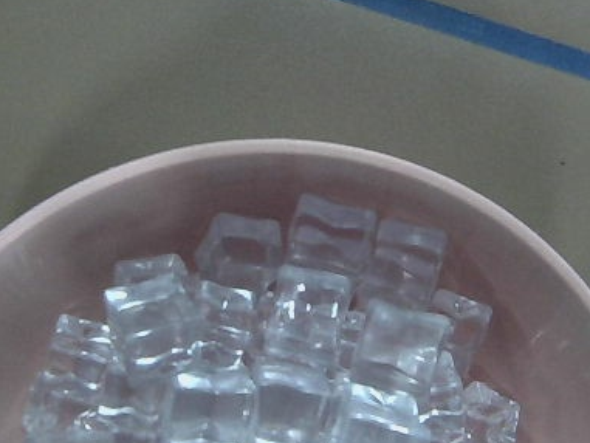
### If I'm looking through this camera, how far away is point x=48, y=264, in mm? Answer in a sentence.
Relative to the camera, point x=48, y=264 sits at a depth of 192 millimeters.

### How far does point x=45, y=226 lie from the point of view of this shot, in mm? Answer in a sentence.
The range from the camera to point x=45, y=226 is 171 millimeters.

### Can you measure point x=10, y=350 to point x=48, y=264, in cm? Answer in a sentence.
Point x=48, y=264 lies at a distance from point x=10, y=350 of about 3.5 centimeters.

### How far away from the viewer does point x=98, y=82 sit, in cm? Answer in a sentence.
The range from the camera to point x=98, y=82 is 26.4 centimeters.

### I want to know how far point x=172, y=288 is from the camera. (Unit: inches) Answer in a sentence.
Point x=172, y=288 lies at roughly 8.6 inches from the camera.

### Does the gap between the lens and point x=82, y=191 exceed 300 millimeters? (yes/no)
No.

